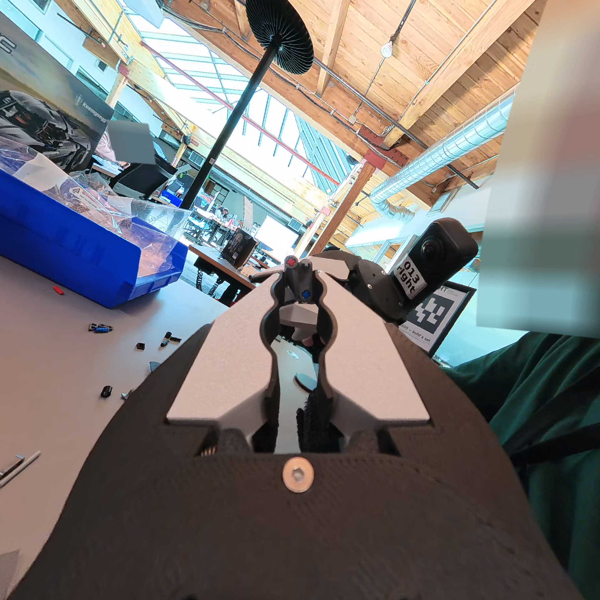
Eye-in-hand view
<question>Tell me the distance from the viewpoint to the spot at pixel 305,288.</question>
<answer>13.7 cm</answer>
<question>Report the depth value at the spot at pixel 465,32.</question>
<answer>223.8 cm</answer>
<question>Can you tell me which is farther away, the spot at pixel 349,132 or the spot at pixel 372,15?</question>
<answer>the spot at pixel 349,132</answer>
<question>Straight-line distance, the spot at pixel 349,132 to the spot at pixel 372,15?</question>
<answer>138.6 cm</answer>
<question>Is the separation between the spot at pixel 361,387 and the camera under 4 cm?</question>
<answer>no</answer>
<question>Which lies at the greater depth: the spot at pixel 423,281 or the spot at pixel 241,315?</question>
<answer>the spot at pixel 423,281</answer>
